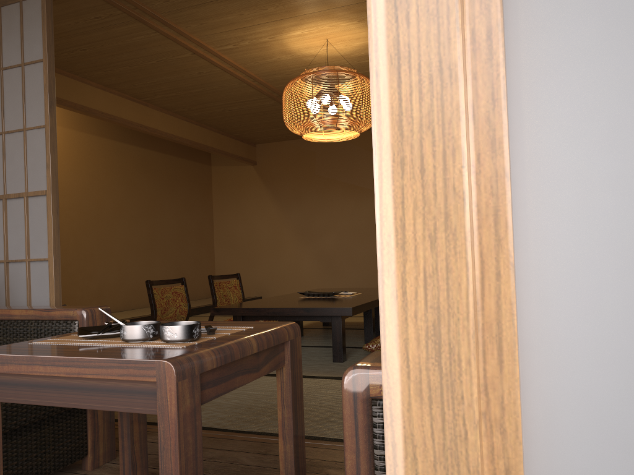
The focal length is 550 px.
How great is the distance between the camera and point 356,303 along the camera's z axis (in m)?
3.55

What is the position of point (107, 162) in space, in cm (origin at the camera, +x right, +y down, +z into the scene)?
(-258, -106, 676)

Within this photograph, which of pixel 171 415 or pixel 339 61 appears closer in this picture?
pixel 171 415

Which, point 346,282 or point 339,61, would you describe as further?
point 346,282

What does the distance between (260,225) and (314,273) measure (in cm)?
118

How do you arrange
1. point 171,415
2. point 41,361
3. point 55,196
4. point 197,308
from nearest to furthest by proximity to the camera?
point 171,415 → point 41,361 → point 55,196 → point 197,308

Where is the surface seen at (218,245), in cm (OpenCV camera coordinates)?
(-160, -4, 894)

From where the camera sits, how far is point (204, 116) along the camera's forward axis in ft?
22.7

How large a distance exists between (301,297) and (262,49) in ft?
7.24

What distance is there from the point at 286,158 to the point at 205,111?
2.04 m

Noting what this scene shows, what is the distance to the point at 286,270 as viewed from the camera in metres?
8.50

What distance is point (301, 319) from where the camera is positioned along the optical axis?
3574 mm

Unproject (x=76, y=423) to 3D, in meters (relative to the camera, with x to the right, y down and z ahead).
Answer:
(-0.76, 0.56, 1.74)

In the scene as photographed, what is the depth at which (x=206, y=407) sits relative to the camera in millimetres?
2512

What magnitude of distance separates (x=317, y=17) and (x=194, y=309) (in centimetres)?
402

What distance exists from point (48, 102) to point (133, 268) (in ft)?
16.2

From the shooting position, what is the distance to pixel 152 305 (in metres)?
4.14

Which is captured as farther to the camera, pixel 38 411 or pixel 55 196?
pixel 55 196

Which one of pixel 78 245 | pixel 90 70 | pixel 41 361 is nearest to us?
pixel 41 361

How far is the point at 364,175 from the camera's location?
8.04 m

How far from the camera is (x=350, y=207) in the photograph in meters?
8.12

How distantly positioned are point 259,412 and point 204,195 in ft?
22.1

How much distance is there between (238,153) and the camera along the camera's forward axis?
321 inches
